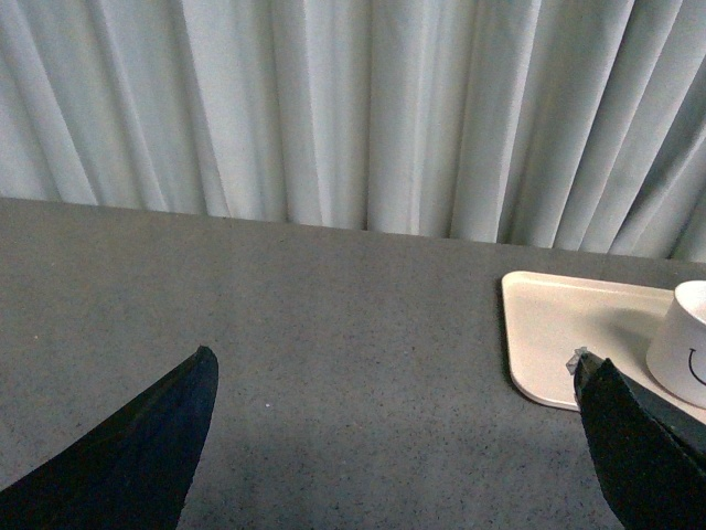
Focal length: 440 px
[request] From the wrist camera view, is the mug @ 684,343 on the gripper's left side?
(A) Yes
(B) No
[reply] B
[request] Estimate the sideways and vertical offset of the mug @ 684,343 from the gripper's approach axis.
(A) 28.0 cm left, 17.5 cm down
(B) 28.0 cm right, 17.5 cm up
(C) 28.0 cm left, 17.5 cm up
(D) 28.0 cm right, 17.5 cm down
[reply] D
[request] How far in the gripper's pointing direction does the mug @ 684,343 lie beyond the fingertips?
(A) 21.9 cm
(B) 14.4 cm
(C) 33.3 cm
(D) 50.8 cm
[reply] A
